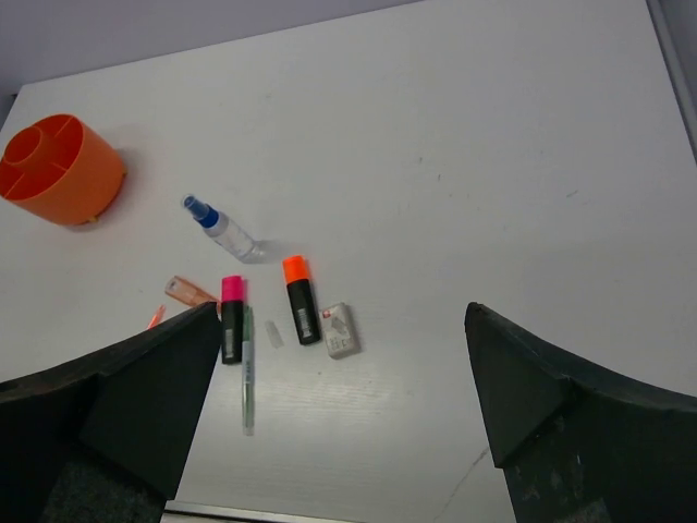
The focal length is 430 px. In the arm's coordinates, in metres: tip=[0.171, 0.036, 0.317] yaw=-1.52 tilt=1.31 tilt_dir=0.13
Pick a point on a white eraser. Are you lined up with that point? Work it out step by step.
White eraser: at (340, 337)
Going straight down, the gripper lands at: (440, 403)
Offset right in the image ≈ -0.097 m
Offset up in the image ≈ 0.067 m
Image right, in the arm's axes = (cos(yaw), sin(yaw)) = (cos(-1.52), sin(-1.52)) = (0.051, -0.999)
Image up, in the arm's axes = (-sin(yaw), cos(yaw)) = (0.999, 0.051)
Move = offset right × image right + offset up × image up = -0.097 × (0.051, -0.999) + 0.067 × (0.999, 0.051) = (0.062, 0.100) m
New position = tip + move = (0.171, 0.036) + (0.062, 0.100) = (0.233, 0.136) m
Distance to move = √(0.062² + 0.100²) = 0.118 m
Lined up (within 0.02 m)? 0.118 ≥ 0.02, so no
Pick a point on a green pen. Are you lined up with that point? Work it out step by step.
Green pen: at (247, 343)
Going straight down, the gripper lands at: (440, 403)
Offset right in the image ≈ -0.213 m
Offset up in the image ≈ 0.070 m
Image right, in the arm's axes = (cos(yaw), sin(yaw)) = (cos(-1.52), sin(-1.52)) = (0.051, -0.999)
Image up, in the arm's axes = (-sin(yaw), cos(yaw)) = (0.999, 0.051)
Move = offset right × image right + offset up × image up = -0.213 × (0.051, -0.999) + 0.070 × (0.999, 0.051) = (0.059, 0.216) m
New position = tip + move = (0.171, 0.036) + (0.059, 0.216) = (0.230, 0.252) m
Distance to move = √(0.059² + 0.216²) = 0.224 m
Lined up (within 0.02 m)? 0.224 ≥ 0.02, so no
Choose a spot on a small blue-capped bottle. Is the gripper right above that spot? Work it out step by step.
Small blue-capped bottle: at (221, 229)
Going straight down, the gripper lands at: (440, 403)
Offset right in the image ≈ -0.214 m
Offset up in the image ≈ 0.178 m
Image right, in the arm's axes = (cos(yaw), sin(yaw)) = (cos(-1.52), sin(-1.52)) = (0.051, -0.999)
Image up, in the arm's axes = (-sin(yaw), cos(yaw)) = (0.999, 0.051)
Move = offset right × image right + offset up × image up = -0.214 × (0.051, -0.999) + 0.178 × (0.999, 0.051) = (0.167, 0.223) m
New position = tip + move = (0.171, 0.036) + (0.167, 0.223) = (0.338, 0.259) m
Distance to move = √(0.167² + 0.223²) = 0.279 m
Lined up (within 0.02 m)? 0.279 ≥ 0.02, so no
